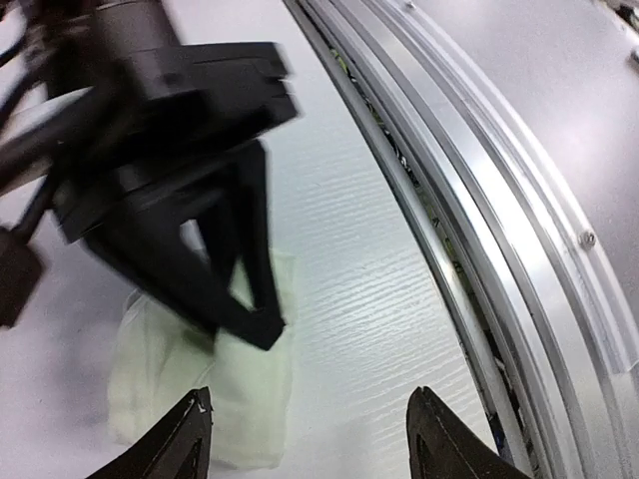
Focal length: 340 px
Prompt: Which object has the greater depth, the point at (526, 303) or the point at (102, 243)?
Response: The point at (526, 303)

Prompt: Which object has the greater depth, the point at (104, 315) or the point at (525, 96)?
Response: The point at (525, 96)

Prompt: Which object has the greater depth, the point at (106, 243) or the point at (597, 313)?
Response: The point at (597, 313)

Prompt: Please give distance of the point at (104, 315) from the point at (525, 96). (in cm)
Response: 32.2 cm

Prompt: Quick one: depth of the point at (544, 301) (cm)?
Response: 15.0 cm

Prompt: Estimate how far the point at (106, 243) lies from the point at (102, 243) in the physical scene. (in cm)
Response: 0.2 cm

